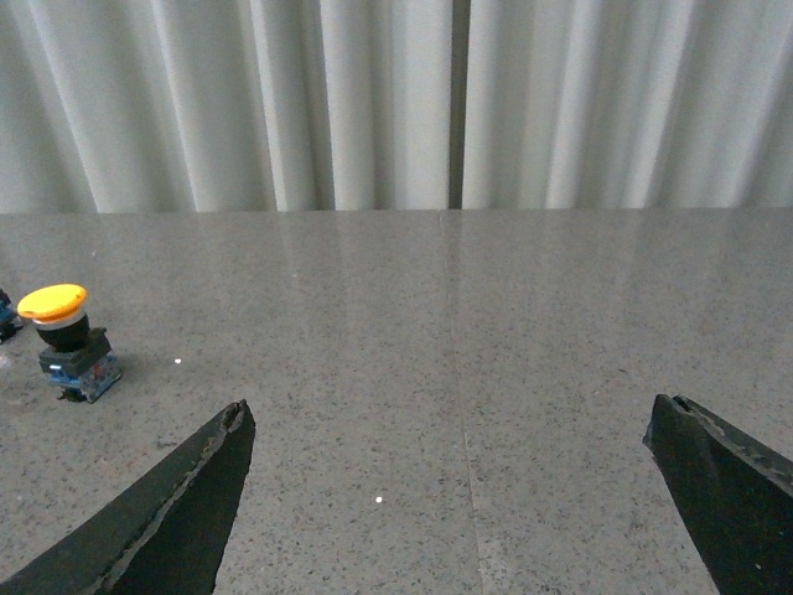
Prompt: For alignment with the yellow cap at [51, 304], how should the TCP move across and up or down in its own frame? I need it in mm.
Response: 230 to the left, 88 down

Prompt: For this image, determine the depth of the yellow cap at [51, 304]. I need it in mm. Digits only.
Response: 313

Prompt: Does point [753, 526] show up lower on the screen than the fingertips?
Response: yes

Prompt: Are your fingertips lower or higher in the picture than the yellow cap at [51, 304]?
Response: lower

